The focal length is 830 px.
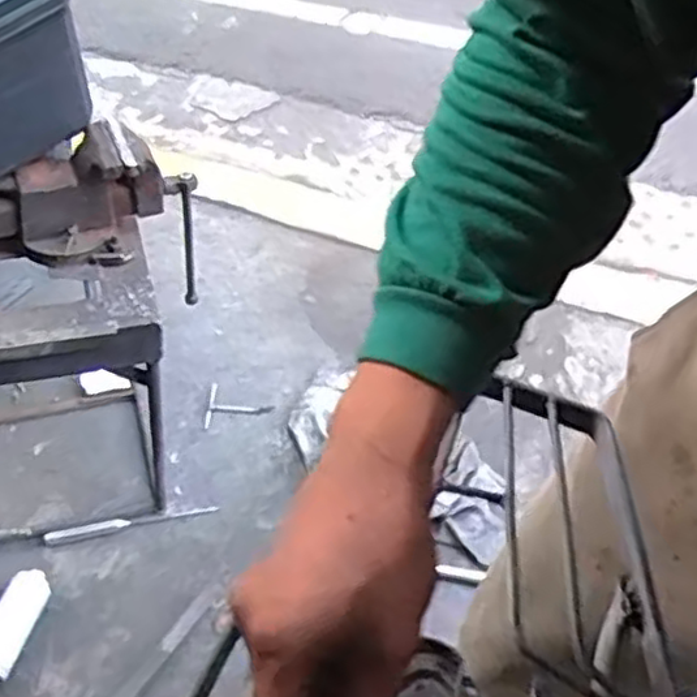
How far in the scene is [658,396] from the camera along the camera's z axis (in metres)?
0.580

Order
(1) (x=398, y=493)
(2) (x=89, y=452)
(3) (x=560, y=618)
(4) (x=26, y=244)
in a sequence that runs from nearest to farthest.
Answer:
(1) (x=398, y=493), (3) (x=560, y=618), (4) (x=26, y=244), (2) (x=89, y=452)

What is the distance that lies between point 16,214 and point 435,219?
91.8 centimetres

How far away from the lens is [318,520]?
1.163 feet

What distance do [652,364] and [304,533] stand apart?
32.6 cm

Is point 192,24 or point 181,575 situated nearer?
point 181,575

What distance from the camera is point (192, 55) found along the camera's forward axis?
2611 millimetres

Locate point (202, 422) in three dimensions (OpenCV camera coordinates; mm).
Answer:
(-285, 143, 1583)

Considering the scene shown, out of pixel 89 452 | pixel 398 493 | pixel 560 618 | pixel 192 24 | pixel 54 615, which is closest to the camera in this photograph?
pixel 398 493

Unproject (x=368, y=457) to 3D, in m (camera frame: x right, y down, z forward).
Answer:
(0.007, 0.046, 0.359)

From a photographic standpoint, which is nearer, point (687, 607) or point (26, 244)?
point (687, 607)

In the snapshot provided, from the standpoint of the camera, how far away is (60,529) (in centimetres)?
138.0

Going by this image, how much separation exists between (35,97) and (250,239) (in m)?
0.955

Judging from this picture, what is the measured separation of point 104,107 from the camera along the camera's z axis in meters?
2.459

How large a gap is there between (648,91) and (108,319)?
0.853 meters

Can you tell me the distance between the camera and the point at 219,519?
1443 mm

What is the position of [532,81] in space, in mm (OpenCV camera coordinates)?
(80, -119, 379)

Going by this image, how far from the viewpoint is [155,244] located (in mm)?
1913

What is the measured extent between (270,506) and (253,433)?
16.9cm

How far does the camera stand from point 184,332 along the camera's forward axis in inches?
69.37

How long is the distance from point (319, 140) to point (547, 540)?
1882 millimetres

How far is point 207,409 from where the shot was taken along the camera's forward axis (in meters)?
1.604

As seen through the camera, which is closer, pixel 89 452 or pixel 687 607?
pixel 687 607
